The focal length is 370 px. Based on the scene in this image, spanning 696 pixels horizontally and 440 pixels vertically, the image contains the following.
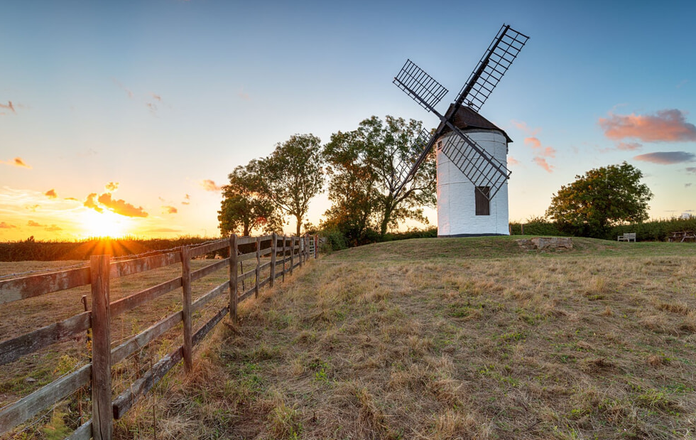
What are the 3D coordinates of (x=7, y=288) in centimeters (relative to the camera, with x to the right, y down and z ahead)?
(-204, 41, 226)

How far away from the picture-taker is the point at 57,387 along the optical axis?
101 inches

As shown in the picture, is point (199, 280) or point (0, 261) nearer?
point (199, 280)

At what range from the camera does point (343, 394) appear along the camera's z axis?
4290mm

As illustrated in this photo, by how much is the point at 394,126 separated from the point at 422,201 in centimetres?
744

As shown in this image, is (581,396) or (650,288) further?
(650,288)

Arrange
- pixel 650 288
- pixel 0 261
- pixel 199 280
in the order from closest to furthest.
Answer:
pixel 650 288
pixel 199 280
pixel 0 261

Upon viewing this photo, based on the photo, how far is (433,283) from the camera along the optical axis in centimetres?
1046

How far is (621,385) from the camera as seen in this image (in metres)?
4.59

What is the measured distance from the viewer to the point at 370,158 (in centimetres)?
3391

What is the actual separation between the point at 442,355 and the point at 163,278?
11.8 meters

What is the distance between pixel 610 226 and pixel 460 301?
125 ft

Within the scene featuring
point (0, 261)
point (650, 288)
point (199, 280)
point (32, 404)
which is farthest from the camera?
point (0, 261)

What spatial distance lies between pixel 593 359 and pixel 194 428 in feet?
16.9

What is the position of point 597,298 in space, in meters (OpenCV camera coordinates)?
(5.74, 1.81, 8.58)

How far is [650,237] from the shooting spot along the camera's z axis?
114 feet

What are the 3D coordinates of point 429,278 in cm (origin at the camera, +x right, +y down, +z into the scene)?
(248, 177, 1140)

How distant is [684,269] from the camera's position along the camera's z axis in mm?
11641

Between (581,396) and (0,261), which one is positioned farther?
(0,261)

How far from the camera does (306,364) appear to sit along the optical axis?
5208 mm

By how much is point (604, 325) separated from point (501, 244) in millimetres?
15865

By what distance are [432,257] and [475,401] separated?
52.9 ft

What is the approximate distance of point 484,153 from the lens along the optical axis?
79.1ft
